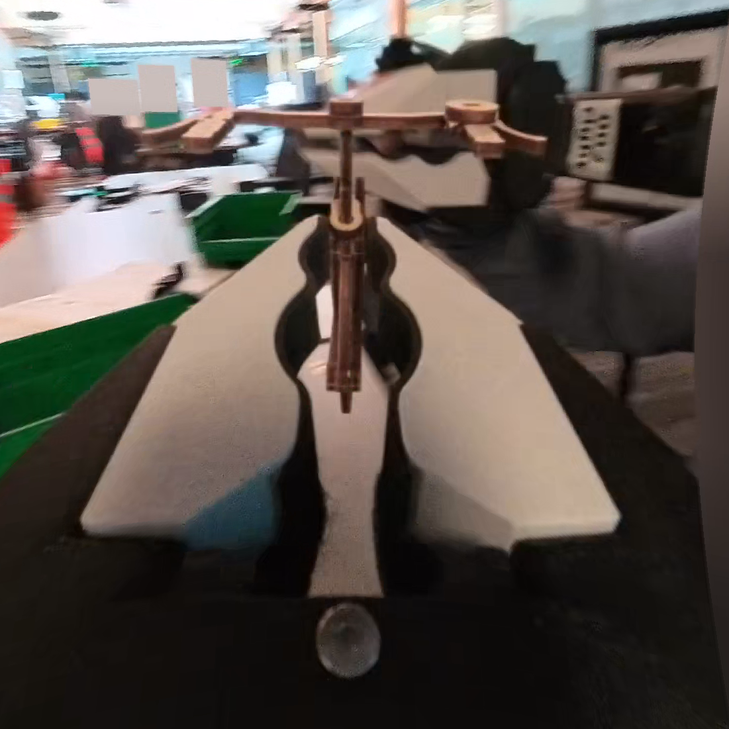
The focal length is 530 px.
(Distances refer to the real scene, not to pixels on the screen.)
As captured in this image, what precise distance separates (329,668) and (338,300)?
104mm

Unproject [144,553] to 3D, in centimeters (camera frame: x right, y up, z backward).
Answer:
(-2.5, -2.1, -6.5)

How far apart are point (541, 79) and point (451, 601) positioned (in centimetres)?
26.4

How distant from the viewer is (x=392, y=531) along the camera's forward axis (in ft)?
1.59

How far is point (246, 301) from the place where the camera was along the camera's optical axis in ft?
0.33

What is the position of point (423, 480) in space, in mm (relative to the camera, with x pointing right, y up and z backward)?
(8, -14, -73)

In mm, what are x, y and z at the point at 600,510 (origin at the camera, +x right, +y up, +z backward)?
(29, -17, -70)

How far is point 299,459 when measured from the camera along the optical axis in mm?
75

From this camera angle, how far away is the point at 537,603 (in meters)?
0.07

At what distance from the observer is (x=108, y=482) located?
71 mm

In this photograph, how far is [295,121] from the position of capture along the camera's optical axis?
11.2 cm

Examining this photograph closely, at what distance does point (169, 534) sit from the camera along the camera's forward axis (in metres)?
0.07

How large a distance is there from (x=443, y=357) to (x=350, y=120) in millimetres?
61

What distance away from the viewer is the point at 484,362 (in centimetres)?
8.9

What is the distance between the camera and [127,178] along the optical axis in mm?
2531
